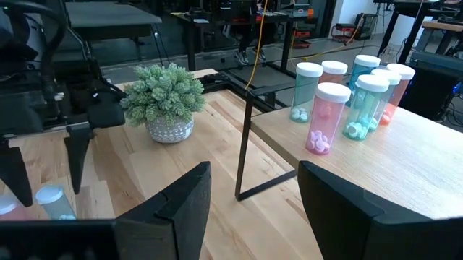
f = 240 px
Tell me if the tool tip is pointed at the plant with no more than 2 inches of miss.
no
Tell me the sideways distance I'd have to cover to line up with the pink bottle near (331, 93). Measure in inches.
2.5 right
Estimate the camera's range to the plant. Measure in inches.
15.3
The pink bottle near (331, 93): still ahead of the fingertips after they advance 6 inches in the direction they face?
no
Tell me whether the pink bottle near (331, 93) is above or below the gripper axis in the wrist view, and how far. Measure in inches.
0.7 up
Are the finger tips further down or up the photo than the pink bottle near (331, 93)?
down
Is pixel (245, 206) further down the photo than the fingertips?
yes
